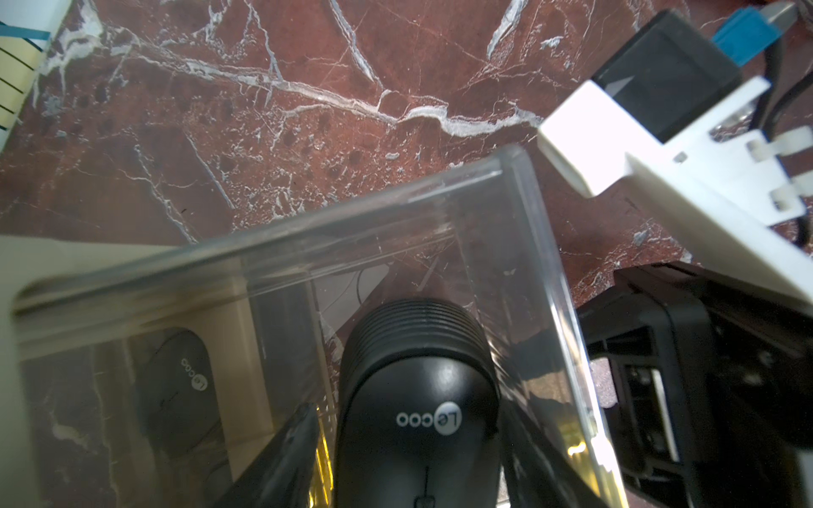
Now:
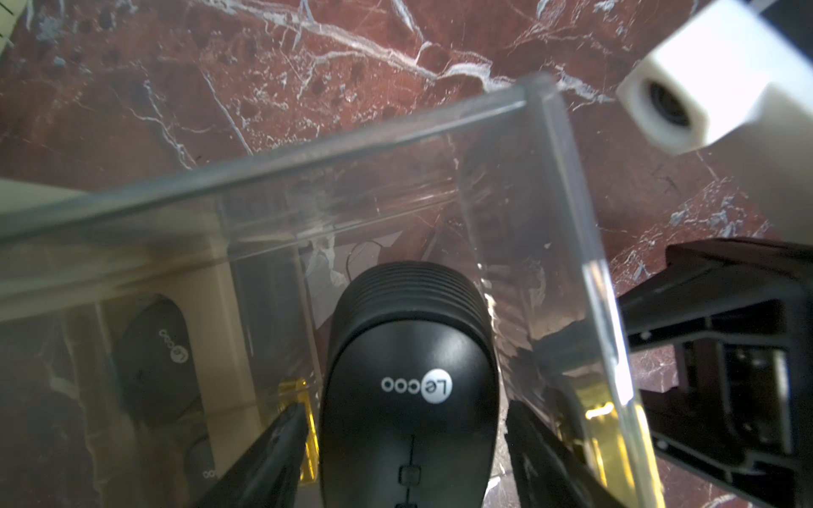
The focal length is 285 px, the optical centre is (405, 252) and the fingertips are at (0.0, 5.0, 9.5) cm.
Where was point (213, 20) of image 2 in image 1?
[193, 87]
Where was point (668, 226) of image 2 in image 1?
[632, 246]
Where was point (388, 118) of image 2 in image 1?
[355, 162]
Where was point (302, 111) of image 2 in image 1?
[275, 161]
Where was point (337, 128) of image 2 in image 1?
[308, 175]
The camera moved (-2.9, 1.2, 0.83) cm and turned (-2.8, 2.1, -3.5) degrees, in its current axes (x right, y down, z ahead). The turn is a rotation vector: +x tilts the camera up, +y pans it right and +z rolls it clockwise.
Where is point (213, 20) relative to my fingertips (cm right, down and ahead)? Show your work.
Match in image 1: (193, 87)
Lens distortion: small
With the camera's turn undone = (193, 87) rotated by (2.8, -2.1, 3.5) degrees = (181, 49)
Parallax in x = 181 − 213 = -32 px
Pixels from centre = 181 − 405 = -224 px
Depth = (focal length × move right − pixels from centre × move ahead) ÷ parallax = (285 × (-2.9) − (-224) × 0.83) ÷ (-32) = (-826.5 − (-185.92)) ÷ (-32) = -640.58 ÷ (-32) = 20.0 cm
Right of the camera ≈ -13.6 cm
Down from the camera ≈ -15.3 cm
Offset = (right, down, depth) − fingertips = (-13.6, -15.3, 20.0) − (0.0, 5.0, 9.5) = (-13.6, -20.3, 10.5) cm
Would closing now pinch that exact spot? no
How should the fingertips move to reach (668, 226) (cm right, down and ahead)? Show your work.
Match in image 1: (632, 246)
Lens distortion: small
With the camera's turn undone = (632, 246) rotated by (2.8, -2.1, 3.5) degrees = (616, 246)
Parallax in x = 616 − 668 = -52 px
Pixels from centre = 616 − 405 = 211 px
Depth = (focal length × move right − pixels from centre × move ahead) ÷ parallax = (285 × (-2.9) − 211 × 0.83) ÷ (-52) = (-826.5 − 175.13) ÷ (-52) = -1001.63 ÷ (-52) = 19.3 cm
Right of the camera = (x − centre x) × depth ÷ focal length = (668 − 405) × 19.3 ÷ 285 = 17.8 cm
Down from the camera = (y − centre y) × depth ÷ focal length = (226 − 252) × 19.3 ÷ 285 = -1.8 cm
Offset = (right, down, depth) − fingertips = (17.8, -1.8, 19.3) − (0.0, 5.0, 9.5) = (17.8, -6.8, 9.8) cm
Would closing now pinch that exact spot? no
